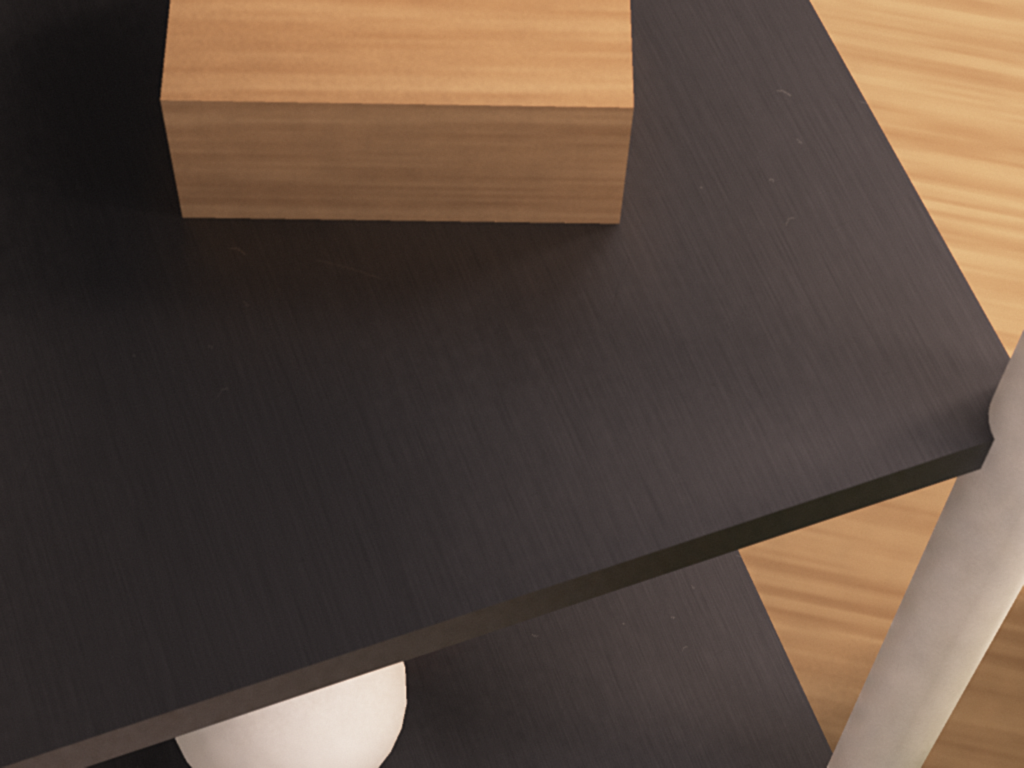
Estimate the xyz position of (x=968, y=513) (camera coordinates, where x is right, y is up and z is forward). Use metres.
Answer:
(0.082, -0.023, 0.384)

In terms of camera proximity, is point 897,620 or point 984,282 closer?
point 897,620

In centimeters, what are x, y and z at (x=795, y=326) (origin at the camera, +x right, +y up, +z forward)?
(4.9, 1.0, 37.3)

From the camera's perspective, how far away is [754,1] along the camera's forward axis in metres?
0.409

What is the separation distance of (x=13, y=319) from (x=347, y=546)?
7.3cm

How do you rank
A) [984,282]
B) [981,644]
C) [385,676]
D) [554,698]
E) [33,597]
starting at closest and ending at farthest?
1. [33,597]
2. [981,644]
3. [385,676]
4. [554,698]
5. [984,282]

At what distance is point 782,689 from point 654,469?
207 millimetres

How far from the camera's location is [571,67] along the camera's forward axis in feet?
1.172

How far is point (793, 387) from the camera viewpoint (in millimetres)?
367

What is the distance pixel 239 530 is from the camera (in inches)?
13.81

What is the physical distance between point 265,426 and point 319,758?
0.153m

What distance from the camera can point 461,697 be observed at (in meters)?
0.547

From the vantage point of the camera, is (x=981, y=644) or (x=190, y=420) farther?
(x=981, y=644)

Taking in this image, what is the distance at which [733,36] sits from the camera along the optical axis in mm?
405

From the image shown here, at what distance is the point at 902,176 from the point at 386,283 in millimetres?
96

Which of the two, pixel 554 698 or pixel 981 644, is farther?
pixel 554 698

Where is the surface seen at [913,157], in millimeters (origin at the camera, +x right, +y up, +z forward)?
(122, 69, 649)

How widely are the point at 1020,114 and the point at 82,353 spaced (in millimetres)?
379

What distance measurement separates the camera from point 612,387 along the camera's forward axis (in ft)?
1.201

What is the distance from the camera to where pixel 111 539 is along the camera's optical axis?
13.75 inches

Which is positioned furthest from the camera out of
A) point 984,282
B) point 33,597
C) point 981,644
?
point 984,282

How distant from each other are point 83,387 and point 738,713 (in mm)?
240

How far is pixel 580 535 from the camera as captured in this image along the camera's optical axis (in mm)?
352
